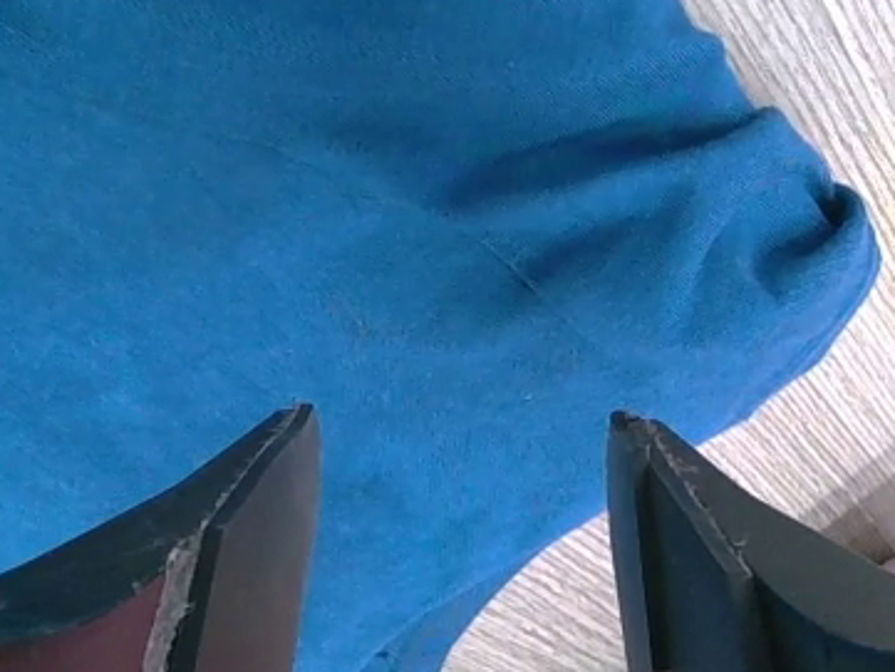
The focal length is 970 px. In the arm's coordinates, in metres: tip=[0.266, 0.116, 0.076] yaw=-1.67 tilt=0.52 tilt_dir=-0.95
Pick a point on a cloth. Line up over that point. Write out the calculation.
Cloth: pixel (164, 83)
Spot straight below the gripper: (375, 298)
Error right in the image ≈ -0.032 m
Error up in the image ≈ 0.047 m
Image right, in the arm's axes = (cos(yaw), sin(yaw)) = (cos(-1.67), sin(-1.67)) = (-0.099, -0.995)
Image up, in the arm's axes = (-sin(yaw), cos(yaw)) = (0.995, -0.099)
Move = error right × image right + error up × image up = -0.032 × (-0.099, -0.995) + 0.047 × (0.995, -0.099) = (0.050, 0.027) m
Goal = tip + move = (0.266, 0.116) + (0.050, 0.027) = (0.316, 0.143) m
Length of the move = √(0.050² + 0.027²) = 0.057 m
Lined up before the move (within 0.02 m)? 0.057 ≥ 0.02, so no
